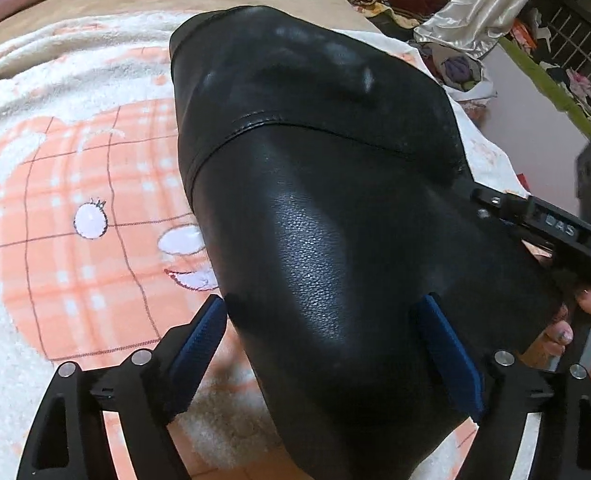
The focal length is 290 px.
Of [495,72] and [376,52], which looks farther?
[495,72]

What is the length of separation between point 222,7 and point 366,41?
30.8cm

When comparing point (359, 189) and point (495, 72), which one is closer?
point (359, 189)

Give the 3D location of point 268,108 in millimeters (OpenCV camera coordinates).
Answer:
(-14, -60, 122)

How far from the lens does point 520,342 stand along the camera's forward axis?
4.30 inches

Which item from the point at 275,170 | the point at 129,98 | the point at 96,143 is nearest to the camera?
the point at 275,170

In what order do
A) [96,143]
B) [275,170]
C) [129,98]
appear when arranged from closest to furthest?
[275,170]
[96,143]
[129,98]

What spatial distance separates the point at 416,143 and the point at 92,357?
21.9cm

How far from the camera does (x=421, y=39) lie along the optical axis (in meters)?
1.184

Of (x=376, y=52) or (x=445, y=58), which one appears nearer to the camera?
(x=376, y=52)

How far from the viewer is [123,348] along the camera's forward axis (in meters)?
0.125

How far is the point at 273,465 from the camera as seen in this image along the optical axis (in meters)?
0.113

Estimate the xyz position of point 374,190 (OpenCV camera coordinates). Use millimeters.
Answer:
(34, -21, 120)

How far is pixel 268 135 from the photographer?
4.59 inches

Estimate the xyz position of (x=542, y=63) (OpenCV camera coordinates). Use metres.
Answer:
(1.449, -1.044, 0.977)

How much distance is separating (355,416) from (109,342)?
126 mm

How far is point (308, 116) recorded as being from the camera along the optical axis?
0.413 ft

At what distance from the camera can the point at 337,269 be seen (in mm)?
99

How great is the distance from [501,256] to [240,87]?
0.548ft

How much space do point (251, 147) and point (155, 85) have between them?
0.202 m

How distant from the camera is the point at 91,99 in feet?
0.654

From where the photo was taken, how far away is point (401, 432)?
83 mm
